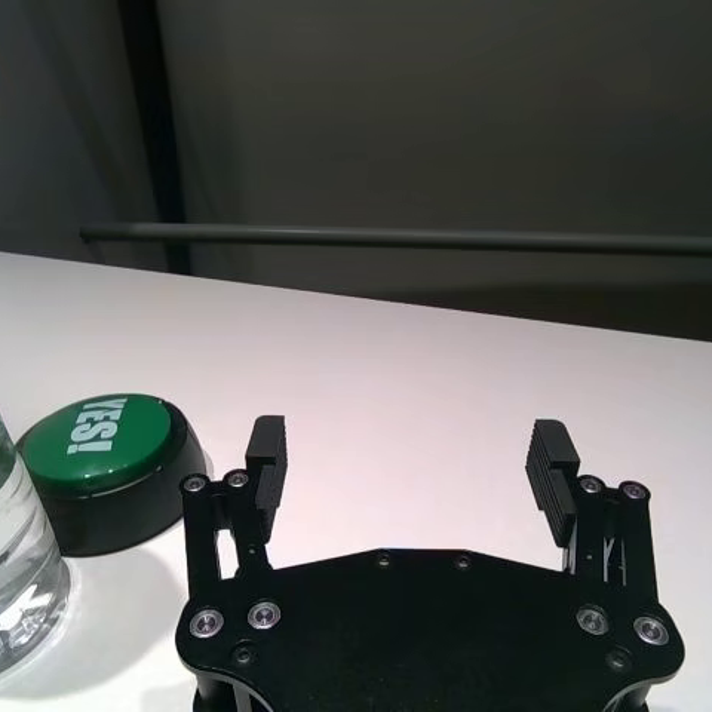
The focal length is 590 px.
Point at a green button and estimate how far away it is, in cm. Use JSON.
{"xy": [104, 467], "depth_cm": 23.8}
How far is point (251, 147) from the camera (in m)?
0.903
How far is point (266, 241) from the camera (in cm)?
76.9
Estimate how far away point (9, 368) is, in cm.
39.2
